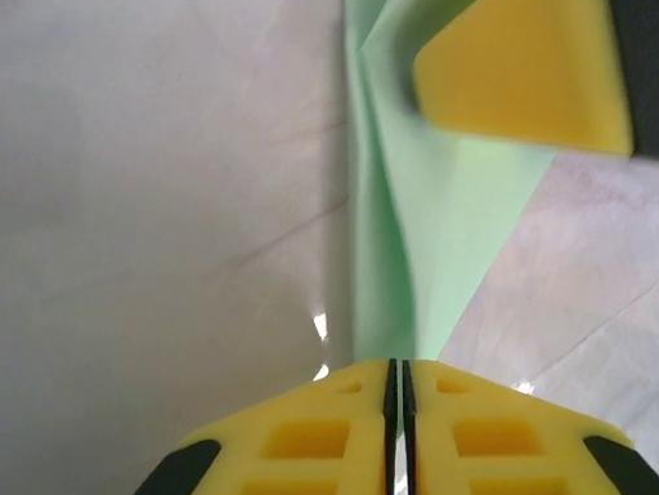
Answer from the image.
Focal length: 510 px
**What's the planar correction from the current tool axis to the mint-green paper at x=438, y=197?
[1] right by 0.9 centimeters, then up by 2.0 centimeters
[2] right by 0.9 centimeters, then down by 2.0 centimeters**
[1]

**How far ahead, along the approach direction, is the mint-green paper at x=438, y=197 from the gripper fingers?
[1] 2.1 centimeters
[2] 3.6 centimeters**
[2]

